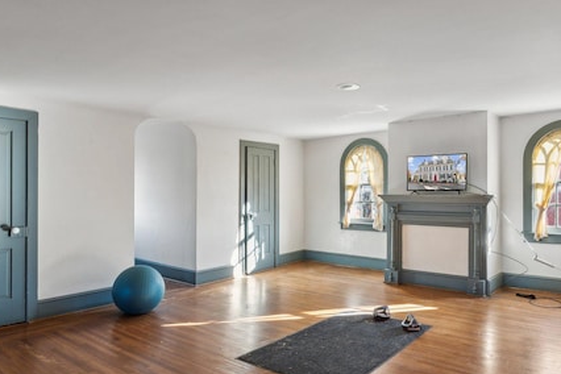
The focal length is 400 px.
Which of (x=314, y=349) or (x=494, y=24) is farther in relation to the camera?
(x=314, y=349)

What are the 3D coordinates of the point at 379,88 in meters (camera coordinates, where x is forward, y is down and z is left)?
(4.17, -1.03, -1.05)

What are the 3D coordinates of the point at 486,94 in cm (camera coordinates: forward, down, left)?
(429, -103, -229)

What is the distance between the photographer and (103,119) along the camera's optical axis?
5318 millimetres

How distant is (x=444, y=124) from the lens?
18.3 ft

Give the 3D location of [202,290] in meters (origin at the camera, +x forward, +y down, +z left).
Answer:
(5.88, 1.48, 1.10)

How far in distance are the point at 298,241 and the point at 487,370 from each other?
5.23 m

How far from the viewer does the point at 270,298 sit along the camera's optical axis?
5295 mm

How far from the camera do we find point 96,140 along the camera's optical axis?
5259 millimetres

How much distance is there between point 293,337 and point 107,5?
119 inches

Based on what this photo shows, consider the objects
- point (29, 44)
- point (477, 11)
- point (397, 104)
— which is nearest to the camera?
point (477, 11)

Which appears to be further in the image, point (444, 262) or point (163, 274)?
point (163, 274)

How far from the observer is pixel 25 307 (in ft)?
15.2

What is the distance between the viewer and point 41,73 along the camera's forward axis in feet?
12.5

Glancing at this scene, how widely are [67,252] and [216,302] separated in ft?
6.00

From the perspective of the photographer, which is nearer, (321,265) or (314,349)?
(314,349)

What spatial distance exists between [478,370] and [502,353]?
0.47 meters

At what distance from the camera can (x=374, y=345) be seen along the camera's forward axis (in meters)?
3.54

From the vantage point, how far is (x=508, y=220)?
5466 millimetres

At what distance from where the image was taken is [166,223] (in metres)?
6.78

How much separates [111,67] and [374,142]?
4.62 meters

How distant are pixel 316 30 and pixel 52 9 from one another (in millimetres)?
1587

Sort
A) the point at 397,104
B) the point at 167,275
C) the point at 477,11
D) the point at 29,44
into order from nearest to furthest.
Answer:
the point at 477,11, the point at 29,44, the point at 397,104, the point at 167,275
